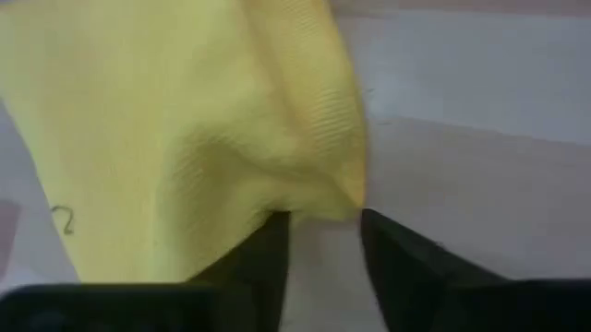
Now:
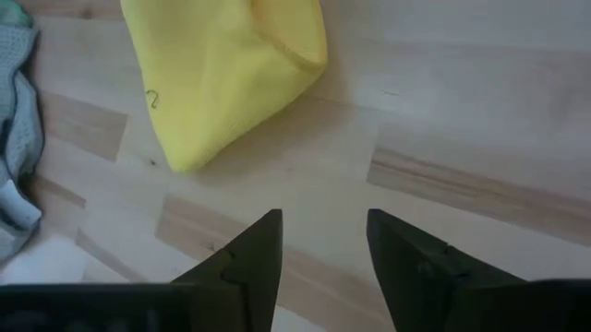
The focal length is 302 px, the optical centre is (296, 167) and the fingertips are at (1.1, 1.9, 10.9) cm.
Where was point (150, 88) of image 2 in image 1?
[57, 204]
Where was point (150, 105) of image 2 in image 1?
[61, 228]
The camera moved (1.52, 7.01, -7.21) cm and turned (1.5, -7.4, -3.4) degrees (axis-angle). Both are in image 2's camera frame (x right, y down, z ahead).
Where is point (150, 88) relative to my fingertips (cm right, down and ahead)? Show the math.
Same point in image 1: (57, 204)
Lens distortion: small
Without the rotation = (57, 204) rotated by (-1.5, 7.4, 3.4) degrees = (113, 197)
Parallax in y = 197 − 88 = 109 px
Pixels from centre = 197 − 167 = 30 px
Depth = (focal length × move down − pixels from centre × move ahead) / parallax = (302 × 7.01 − 30 × (-7.21)) / 109 = (2117.02 − (-216.3)) / 109 = 2333.32 / 109 = 21.4 cm
Right of the camera = (x − centre x) × depth / focal length = (150 − 296) × 21.4 / 302 = -10.3 cm
Down from the camera = (y − centre y) × depth / focal length = (88 − 167) × 21.4 / 302 = -5.6 cm
From the fingertips = (right, down, depth) − fingertips = (-10.3, -5.6, 21.4) − (1.1, 1.9, 10.9) = (-11.4, -7.5, 10.5) cm
Would the fingertips close on that exact spot? no
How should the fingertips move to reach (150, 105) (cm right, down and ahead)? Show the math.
Same point in image 1: (61, 228)
Lens distortion: small
Without the rotation = (61, 228) rotated by (-1.5, 7.4, 3.4) degrees = (114, 219)
Parallax in y = 219 − 105 = 114 px
Pixels from centre = 219 − 167 = 52 px
Depth = (focal length × move down − pixels from centre × move ahead) / parallax = (302 × 7.01 − 52 × (-7.21)) / 114 = (2117.02 − (-374.92)) / 114 = 2491.94 / 114 = 21.9 cm
Right of the camera = (x − centre x) × depth / focal length = (150 − 296) × 21.9 / 302 = -10.6 cm
Down from the camera = (y − centre y) × depth / focal length = (105 − 167) × 21.9 / 302 = -4.5 cm
From the fingertips = (right, down, depth) − fingertips = (-10.6, -4.5, 21.9) − (1.1, 1.9, 10.9) = (-11.7, -6.4, 11.0) cm
Would the fingertips close on that exact spot? no
